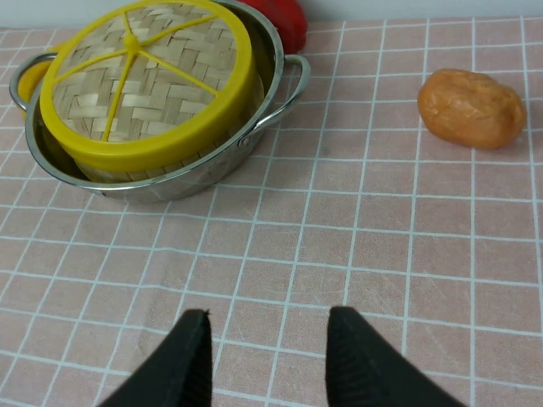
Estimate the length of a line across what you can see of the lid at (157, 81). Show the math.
True span ≈ 21.2 cm
Opposite edges: (44, 121), (251, 49)
Span in the image = √((251 − 44)² + (121 − 49)²) = 219 px
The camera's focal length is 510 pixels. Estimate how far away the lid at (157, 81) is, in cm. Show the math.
Depth = focal length × true span / span in the image = 510 × 21.2 / 219 = 49.4 cm
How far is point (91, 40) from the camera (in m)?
0.543
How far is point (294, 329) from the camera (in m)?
0.424
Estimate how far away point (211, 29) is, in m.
0.528
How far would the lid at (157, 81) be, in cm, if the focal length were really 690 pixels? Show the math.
Depth = focal length × true span / span in the image = 690 × 21.2 / 219 = 66.8 cm
